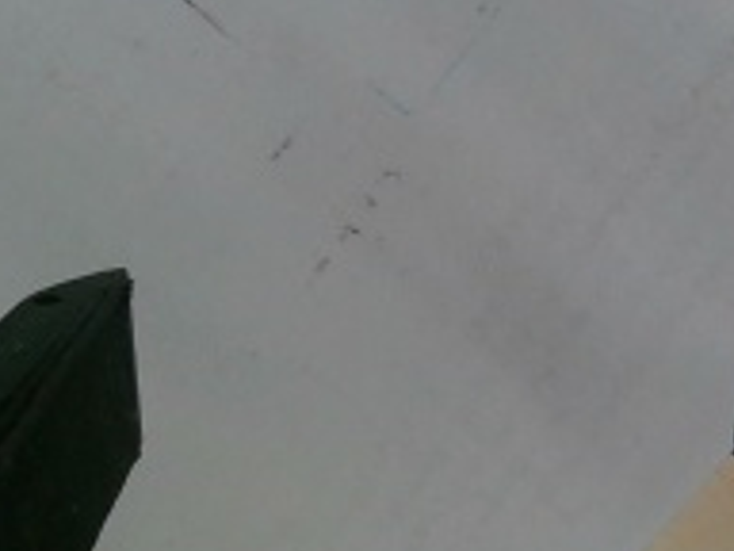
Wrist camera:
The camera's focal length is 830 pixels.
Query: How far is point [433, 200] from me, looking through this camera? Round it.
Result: 22 centimeters
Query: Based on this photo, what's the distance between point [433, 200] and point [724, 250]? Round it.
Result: 8 centimeters
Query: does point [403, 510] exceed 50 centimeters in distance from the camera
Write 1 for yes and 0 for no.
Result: 0
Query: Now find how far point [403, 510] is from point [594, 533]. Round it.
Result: 5 centimeters
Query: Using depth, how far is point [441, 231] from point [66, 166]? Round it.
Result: 10 centimeters
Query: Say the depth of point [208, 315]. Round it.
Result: 22 centimeters
